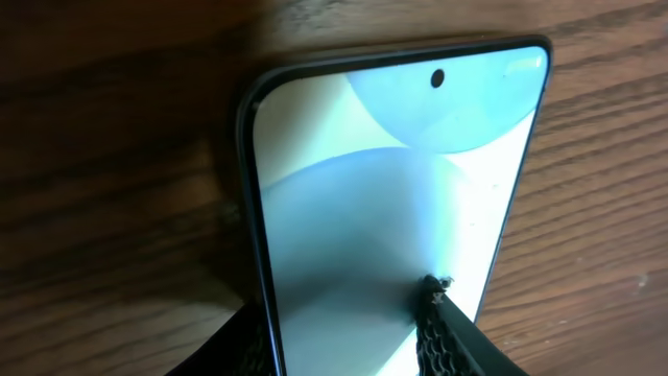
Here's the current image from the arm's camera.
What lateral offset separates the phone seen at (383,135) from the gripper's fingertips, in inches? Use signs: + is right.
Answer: +0.4
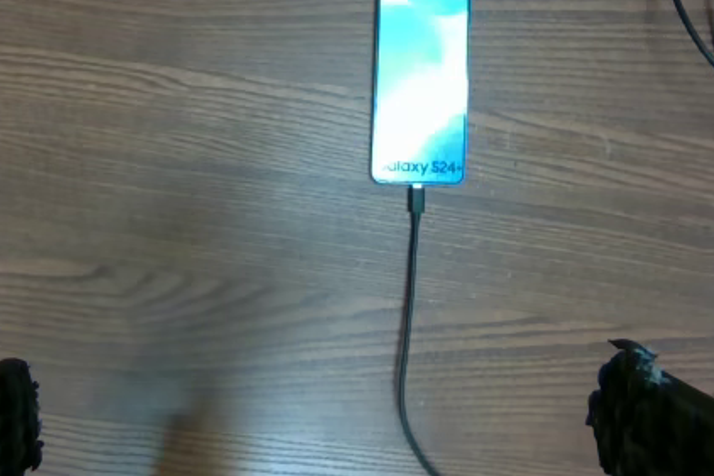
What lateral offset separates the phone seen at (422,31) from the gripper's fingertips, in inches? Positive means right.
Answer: +3.8
